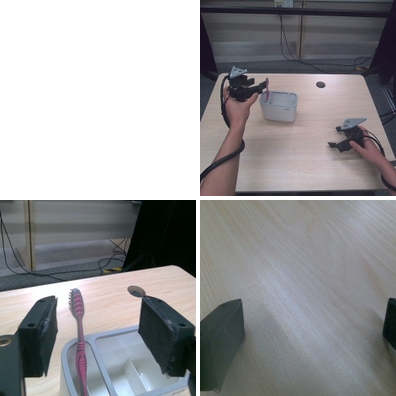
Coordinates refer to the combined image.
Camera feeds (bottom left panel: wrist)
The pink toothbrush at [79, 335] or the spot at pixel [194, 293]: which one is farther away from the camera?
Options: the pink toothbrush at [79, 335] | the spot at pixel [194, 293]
the spot at pixel [194, 293]
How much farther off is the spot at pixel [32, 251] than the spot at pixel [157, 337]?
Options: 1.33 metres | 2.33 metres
1.33 metres
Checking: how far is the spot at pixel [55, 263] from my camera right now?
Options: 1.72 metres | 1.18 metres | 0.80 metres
1.72 metres
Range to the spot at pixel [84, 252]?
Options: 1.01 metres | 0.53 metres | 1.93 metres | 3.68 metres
1.93 metres
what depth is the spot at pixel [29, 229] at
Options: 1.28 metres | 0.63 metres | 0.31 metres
1.28 metres
